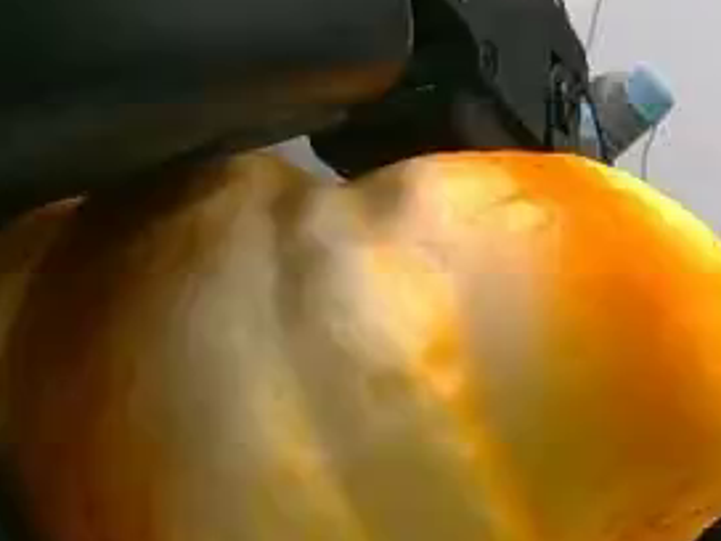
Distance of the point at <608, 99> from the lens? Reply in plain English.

Depth: 5 feet.

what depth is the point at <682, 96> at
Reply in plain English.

7 feet from the camera.

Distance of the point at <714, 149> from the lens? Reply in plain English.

I'd estimate 7 feet.

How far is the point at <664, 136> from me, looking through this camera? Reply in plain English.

Close to 7 feet.

